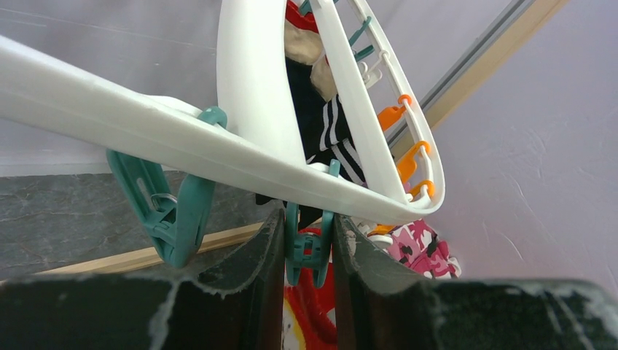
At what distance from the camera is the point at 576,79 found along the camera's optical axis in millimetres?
538

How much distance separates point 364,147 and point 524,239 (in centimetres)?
60.5

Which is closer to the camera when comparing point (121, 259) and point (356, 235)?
point (356, 235)

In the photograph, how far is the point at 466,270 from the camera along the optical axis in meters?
0.72

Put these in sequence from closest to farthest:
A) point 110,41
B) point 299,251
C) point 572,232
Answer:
point 299,251 → point 110,41 → point 572,232

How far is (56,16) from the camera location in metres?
0.34

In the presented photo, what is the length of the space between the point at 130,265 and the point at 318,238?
0.40 meters

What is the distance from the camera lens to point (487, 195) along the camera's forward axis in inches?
26.28

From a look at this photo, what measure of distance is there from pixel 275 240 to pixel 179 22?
0.40 metres

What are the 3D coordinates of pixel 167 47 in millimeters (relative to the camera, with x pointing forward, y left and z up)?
(415, 195, 170)

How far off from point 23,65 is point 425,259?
28.13 inches

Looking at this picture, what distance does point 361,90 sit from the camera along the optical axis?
0.603 ft

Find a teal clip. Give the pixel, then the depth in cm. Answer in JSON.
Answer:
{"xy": [300, 255], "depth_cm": 13.0}

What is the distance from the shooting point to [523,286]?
1.28 inches

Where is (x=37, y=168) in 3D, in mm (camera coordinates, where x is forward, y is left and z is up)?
(463, 411, 11)

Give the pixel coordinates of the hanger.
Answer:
(218, 157)

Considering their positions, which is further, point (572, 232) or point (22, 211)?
point (572, 232)

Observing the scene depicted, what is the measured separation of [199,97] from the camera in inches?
19.74

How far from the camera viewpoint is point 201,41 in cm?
42.6
